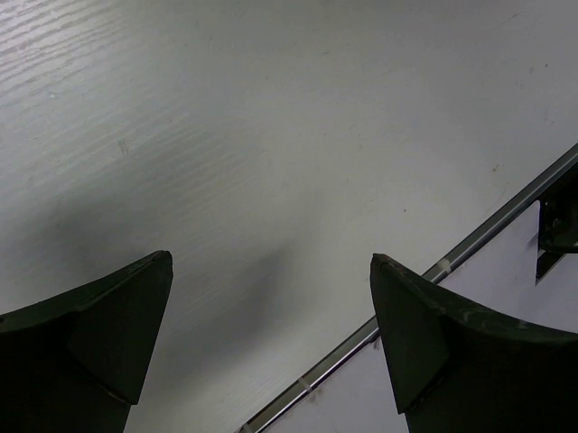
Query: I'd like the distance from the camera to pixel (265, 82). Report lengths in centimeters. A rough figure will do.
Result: 19 centimeters
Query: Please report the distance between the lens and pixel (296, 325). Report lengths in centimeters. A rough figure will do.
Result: 25 centimeters
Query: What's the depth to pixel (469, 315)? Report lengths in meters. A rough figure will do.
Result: 0.08 meters
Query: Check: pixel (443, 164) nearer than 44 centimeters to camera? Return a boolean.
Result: True
